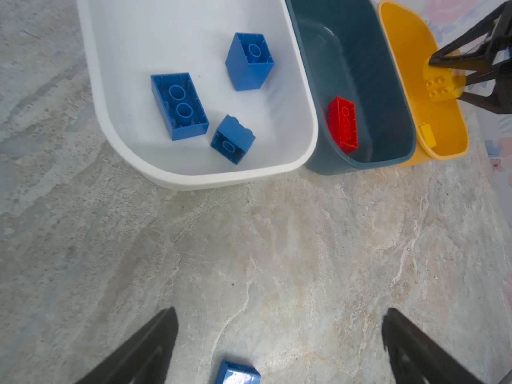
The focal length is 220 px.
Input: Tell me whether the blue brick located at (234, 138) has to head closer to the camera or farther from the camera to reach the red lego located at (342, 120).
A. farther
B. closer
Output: A. farther
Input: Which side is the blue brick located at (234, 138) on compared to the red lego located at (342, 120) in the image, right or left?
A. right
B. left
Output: B. left
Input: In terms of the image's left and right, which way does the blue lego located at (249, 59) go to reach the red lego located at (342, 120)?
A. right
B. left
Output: A. right
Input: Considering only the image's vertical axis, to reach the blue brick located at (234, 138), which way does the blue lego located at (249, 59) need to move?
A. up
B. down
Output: B. down
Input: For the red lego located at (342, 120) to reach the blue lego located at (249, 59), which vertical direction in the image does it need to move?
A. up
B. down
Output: A. up
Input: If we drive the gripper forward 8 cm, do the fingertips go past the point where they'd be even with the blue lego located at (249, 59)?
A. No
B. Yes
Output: A. No
